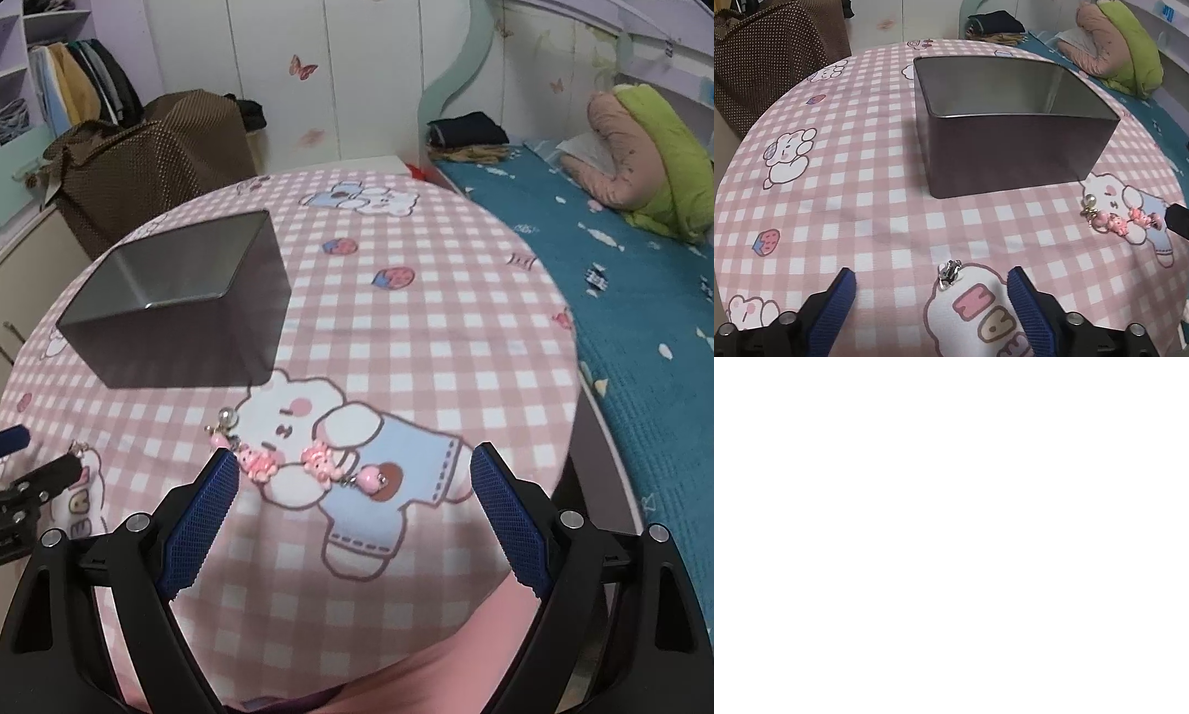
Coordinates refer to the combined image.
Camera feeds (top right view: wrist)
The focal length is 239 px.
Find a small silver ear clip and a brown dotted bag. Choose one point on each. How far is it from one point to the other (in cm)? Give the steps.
Small silver ear clip: pixel (949, 274), depth: about 13.9 cm
Brown dotted bag: pixel (775, 53), depth: about 52.1 cm
Offset across the image: about 75.1 cm
Depth offset = 52.1 - 13.9 = 38.2 cm
Straight-line distance = sqrt(offset across the image^2 + depth offset^2) = sqrt(75.1^2 + 38.2^2) = 84.3 cm
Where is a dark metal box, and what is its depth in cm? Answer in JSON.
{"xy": [1010, 119], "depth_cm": 12.0}
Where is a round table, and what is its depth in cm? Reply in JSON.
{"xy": [825, 196], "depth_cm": 17.2}
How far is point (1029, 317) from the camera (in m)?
0.088
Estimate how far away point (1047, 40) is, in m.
1.242
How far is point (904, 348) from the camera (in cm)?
11.4
